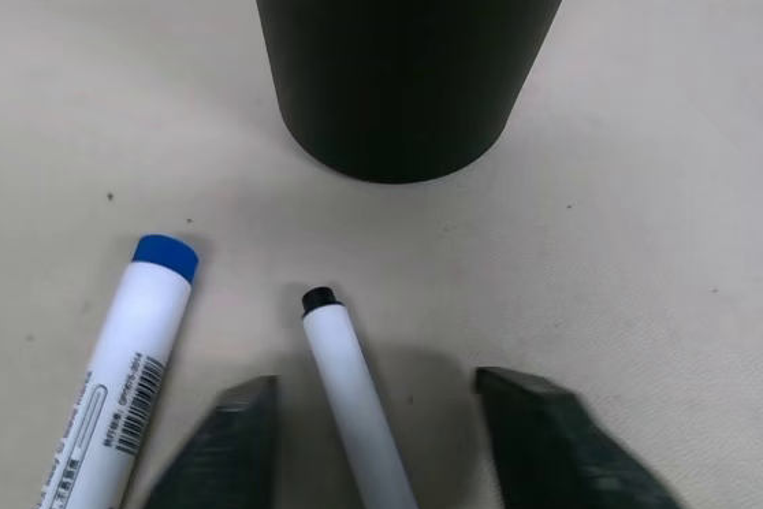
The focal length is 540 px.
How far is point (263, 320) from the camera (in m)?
0.120
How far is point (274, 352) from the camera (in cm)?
11.7
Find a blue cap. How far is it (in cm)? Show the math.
Location: (167, 256)
Edges: (139, 243), (196, 266)
Apparent span = sqrt((196 - 139)^2 + (266 - 243)^2) = 61 px
True span: about 1.3 cm
Depth = focal length * true span / apparent span = 540 * 1.3 / 61 = 11.5 cm
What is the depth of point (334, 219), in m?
0.131
